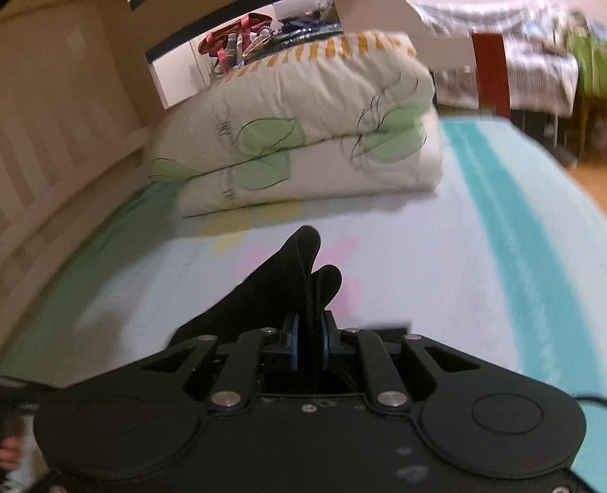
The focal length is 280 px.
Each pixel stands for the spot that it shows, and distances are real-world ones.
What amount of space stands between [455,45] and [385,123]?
54.4 cm

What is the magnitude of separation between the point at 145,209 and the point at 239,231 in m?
0.537

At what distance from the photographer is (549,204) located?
0.354 metres

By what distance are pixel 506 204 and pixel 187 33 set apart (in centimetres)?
130.0

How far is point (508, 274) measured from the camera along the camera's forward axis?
0.965ft

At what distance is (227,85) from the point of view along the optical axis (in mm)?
463

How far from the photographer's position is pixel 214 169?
1.909 ft

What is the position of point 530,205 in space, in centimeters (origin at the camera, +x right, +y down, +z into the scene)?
(37.9, -9.0, 36.9)

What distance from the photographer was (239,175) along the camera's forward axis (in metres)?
0.561

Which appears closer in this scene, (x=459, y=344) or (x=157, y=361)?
(x=157, y=361)

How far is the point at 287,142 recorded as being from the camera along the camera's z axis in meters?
0.493

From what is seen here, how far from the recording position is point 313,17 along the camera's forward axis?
102.8 cm

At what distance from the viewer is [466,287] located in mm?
305

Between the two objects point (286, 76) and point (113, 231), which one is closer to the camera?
point (286, 76)

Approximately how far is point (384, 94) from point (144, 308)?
57.1 centimetres

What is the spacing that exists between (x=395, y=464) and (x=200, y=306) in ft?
1.411

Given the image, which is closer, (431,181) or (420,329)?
(420,329)

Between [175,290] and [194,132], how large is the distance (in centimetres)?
32.7

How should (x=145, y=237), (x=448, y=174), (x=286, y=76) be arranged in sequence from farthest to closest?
(x=145, y=237) > (x=448, y=174) > (x=286, y=76)

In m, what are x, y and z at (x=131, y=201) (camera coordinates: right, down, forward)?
(-0.734, -0.232, 0.971)

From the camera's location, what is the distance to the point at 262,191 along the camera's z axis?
55.4 centimetres

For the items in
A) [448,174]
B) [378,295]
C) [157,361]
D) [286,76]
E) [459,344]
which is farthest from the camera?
[448,174]

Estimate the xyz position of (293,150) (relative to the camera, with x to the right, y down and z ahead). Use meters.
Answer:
(-0.031, -0.204, 0.510)
